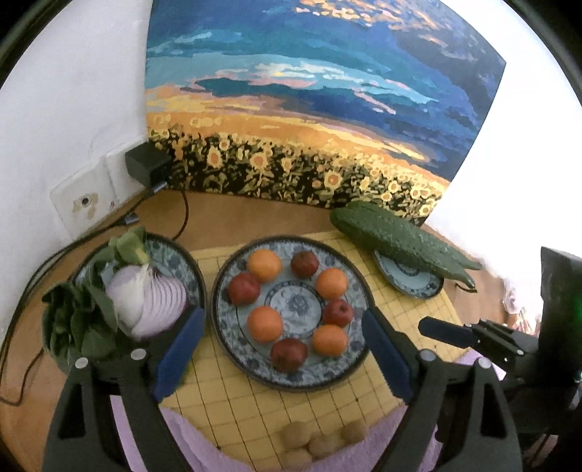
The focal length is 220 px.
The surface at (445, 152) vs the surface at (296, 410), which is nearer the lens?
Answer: surface at (296, 410)
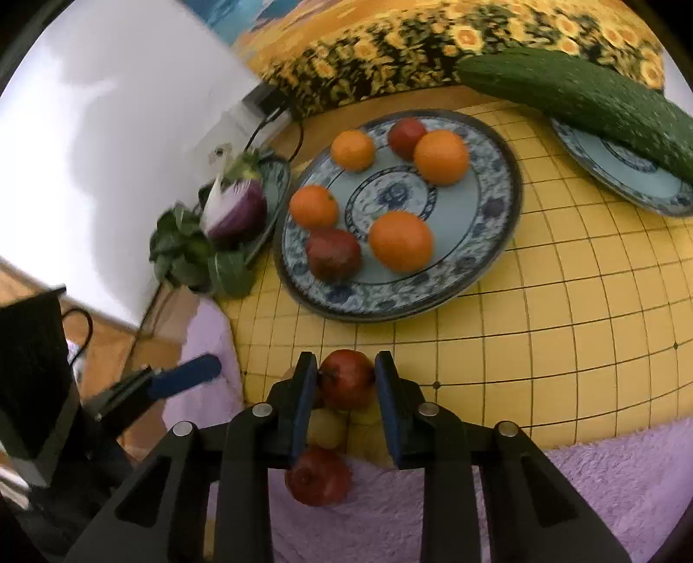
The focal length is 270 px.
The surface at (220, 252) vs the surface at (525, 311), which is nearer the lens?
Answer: surface at (525, 311)
